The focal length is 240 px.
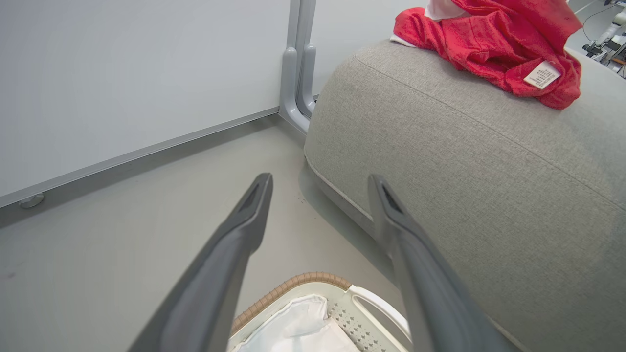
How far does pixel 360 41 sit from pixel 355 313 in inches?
30.15

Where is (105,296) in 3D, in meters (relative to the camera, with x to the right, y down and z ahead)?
(-0.323, 0.199, 0.354)

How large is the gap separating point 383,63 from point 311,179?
0.336 metres

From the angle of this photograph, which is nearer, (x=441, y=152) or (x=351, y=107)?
(x=441, y=152)

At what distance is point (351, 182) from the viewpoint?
1.327 ft

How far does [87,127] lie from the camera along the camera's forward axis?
0.386 metres

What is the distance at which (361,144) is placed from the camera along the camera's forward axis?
360mm

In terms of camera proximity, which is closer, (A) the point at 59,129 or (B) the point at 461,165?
(B) the point at 461,165

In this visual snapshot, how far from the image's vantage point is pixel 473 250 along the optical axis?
0.296 meters

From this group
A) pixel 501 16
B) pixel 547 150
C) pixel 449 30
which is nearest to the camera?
pixel 547 150

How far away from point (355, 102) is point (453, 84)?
0.420 feet

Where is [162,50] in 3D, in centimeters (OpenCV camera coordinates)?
(-25.9, -20.4, 40.0)

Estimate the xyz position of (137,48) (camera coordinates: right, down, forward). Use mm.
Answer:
(-284, -196, 372)

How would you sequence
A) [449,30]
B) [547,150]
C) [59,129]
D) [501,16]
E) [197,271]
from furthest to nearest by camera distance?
[59,129], [449,30], [501,16], [547,150], [197,271]

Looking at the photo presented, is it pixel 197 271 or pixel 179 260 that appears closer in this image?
pixel 197 271

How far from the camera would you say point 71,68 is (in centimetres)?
32.7

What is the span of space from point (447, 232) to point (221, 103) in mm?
513

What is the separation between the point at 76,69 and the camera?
0.331 m

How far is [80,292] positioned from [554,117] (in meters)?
0.700

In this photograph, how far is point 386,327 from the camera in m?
0.270

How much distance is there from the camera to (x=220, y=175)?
0.563 m

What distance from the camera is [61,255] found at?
0.377 m

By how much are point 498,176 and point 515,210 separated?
41mm
